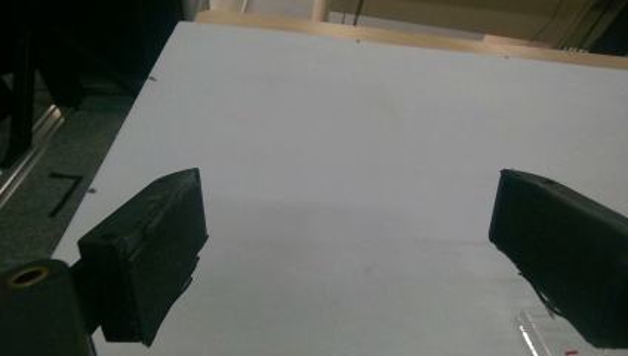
depth at the spot at (357,220) - 193 mm
the spot at (184,301) / the spot at (325,316) distance - 65 mm
distance the spot at (485,71) to the spot at (61,146) - 1274 mm
depth to the spot at (569,36) - 1511 mm
lens-to-spot at (379,153) distance - 240 mm
the spot at (184,301) camera distance - 145 mm
farther one between the spot at (61,146) and the spot at (325,316) - the spot at (61,146)
